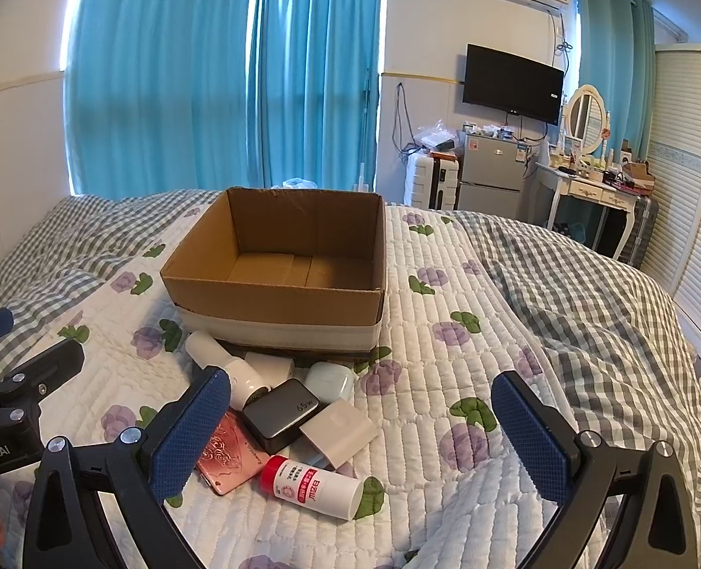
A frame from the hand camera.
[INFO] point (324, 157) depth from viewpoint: 213.7 cm
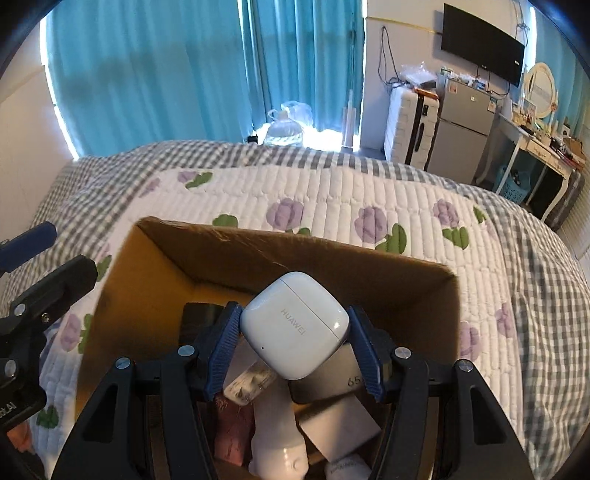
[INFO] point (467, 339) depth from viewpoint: 17.0 cm
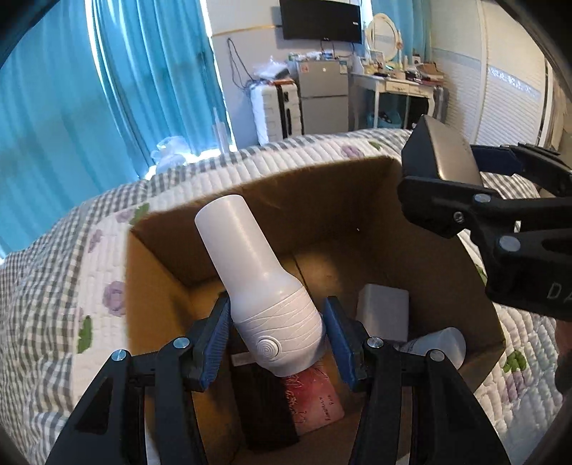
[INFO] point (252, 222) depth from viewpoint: 11.7 cm
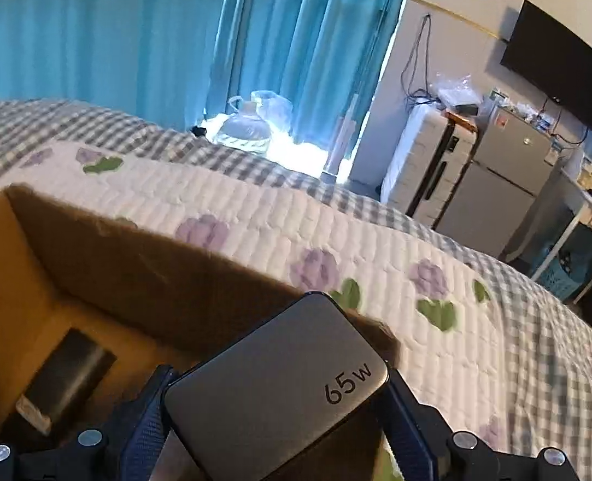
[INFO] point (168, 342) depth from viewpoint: 20.6 cm
